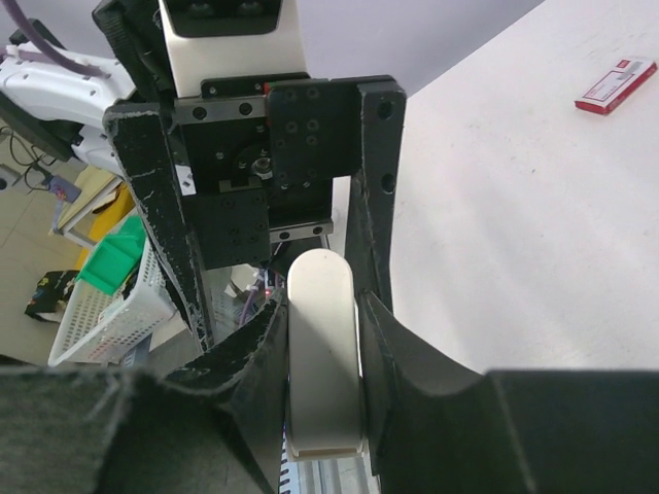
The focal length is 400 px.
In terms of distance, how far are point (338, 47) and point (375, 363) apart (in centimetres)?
70.5

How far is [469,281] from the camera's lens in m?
0.42

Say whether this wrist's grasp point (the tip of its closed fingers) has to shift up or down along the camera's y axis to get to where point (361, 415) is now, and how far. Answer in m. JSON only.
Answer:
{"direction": "down", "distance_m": 0.032}

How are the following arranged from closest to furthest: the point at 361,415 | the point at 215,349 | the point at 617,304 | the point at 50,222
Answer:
the point at 215,349 → the point at 361,415 → the point at 617,304 → the point at 50,222

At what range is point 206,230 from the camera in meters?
0.21

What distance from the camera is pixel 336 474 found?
397 mm

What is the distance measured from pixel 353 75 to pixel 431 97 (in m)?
0.17

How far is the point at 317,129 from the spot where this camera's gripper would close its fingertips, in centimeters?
8.2

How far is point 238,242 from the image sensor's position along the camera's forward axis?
216 mm

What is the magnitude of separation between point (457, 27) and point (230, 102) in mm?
667

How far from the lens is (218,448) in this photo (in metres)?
0.06

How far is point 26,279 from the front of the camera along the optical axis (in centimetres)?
241.2

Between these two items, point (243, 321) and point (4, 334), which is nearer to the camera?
point (243, 321)

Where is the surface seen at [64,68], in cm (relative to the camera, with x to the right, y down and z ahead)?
(-23.4, -15.9, 34.7)

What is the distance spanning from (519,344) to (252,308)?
39.2 cm

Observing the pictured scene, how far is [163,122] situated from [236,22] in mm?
50

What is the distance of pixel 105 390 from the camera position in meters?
0.03

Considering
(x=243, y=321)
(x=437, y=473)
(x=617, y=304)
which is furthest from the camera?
(x=243, y=321)

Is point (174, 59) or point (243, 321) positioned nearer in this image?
point (174, 59)

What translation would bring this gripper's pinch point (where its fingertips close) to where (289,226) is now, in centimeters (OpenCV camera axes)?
(-2.2, -3.1, 8.2)

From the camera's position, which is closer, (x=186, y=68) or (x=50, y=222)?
(x=186, y=68)

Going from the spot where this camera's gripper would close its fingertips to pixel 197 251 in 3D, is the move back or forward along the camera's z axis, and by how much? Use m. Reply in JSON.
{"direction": "forward", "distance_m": 0.026}

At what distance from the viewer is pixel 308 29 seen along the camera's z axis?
0.66 meters

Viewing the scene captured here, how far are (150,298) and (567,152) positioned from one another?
0.66 m

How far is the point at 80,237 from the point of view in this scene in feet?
7.04

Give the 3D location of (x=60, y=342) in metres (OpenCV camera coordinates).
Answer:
(-0.518, 0.177, 0.759)

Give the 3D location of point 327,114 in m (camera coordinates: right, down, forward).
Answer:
(-0.001, -0.061, 0.182)
